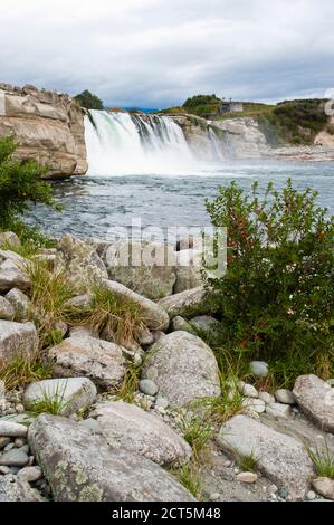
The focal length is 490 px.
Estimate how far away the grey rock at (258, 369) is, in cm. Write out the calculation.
Edge pixels: (249, 369), (268, 369)
True size ~ 16.0 cm
Size in the image = 268 - 249 = 19 px
Distance = focal length * true size / size in the image = 490 * 16.0 / 19 = 412.6 cm
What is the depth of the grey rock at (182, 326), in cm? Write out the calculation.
Edge pixels: (171, 327), (196, 332)
True size ~ 23.3 cm
Size in the image = sqrt((196 - 171)**2 + (332 - 327)**2) = 25 px
Distance = focal length * true size / size in the image = 490 * 23.3 / 25 = 456.7 cm
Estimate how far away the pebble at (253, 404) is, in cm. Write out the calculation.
Edge pixels: (242, 401), (265, 407)
True size ~ 18.6 cm
Size in the image = sqrt((265 - 242)**2 + (407 - 401)**2) = 24 px
Distance = focal length * true size / size in the image = 490 * 18.6 / 24 = 379.8 cm
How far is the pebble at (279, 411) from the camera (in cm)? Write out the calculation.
Edge pixels: (265, 408), (289, 411)
True size ~ 19.3 cm
Size in the image = sqrt((289 - 265)**2 + (411 - 408)**2) = 24 px
Distance = focal length * true size / size in the image = 490 * 19.3 / 24 = 394.0 cm
